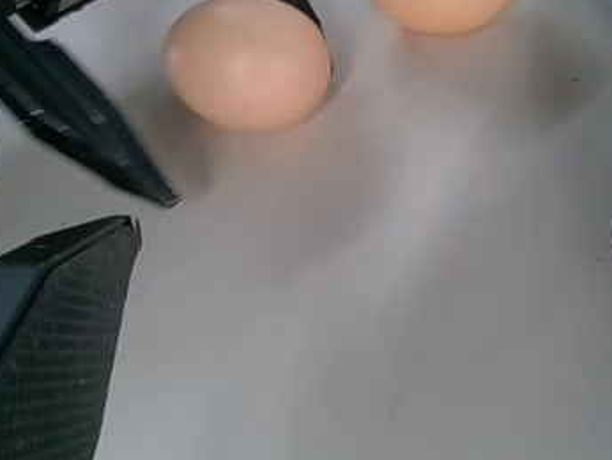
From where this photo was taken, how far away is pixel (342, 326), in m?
0.182 m
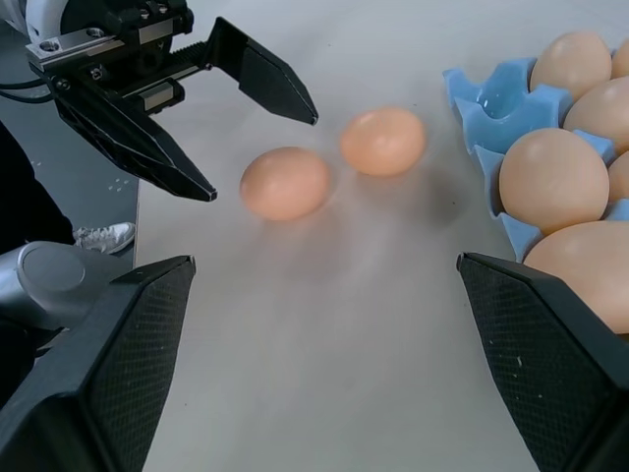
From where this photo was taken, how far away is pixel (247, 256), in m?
0.219 m
